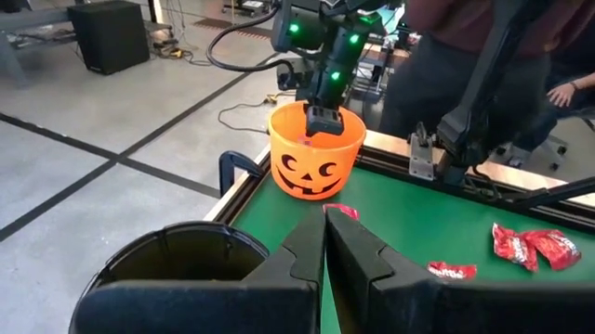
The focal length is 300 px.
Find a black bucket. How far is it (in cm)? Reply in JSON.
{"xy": [199, 250], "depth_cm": 34.7}
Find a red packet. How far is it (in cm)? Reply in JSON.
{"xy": [513, 249], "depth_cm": 50.9}
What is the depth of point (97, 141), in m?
2.098
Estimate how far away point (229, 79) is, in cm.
319.1
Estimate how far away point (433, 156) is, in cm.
71.0
